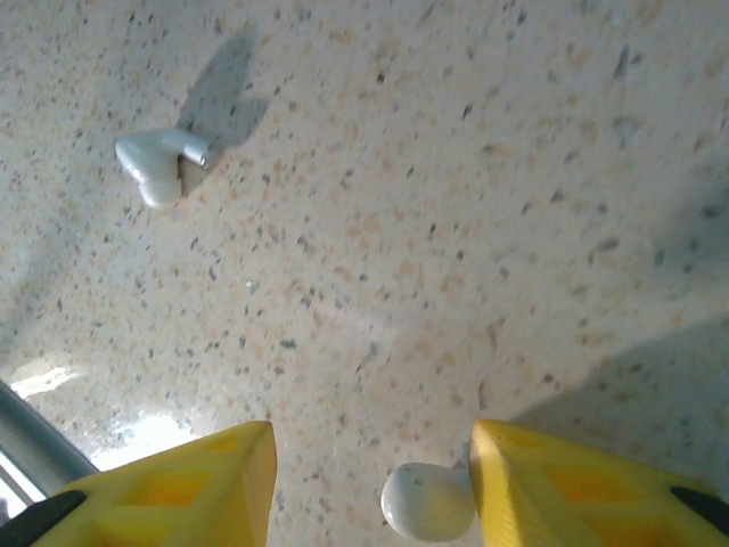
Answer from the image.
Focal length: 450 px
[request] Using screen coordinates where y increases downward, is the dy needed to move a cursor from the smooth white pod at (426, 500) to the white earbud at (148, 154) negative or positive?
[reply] negative
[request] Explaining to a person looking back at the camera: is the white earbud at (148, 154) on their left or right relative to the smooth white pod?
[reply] right
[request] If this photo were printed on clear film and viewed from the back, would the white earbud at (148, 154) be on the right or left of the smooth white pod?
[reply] right
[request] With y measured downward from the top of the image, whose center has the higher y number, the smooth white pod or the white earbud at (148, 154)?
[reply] the smooth white pod
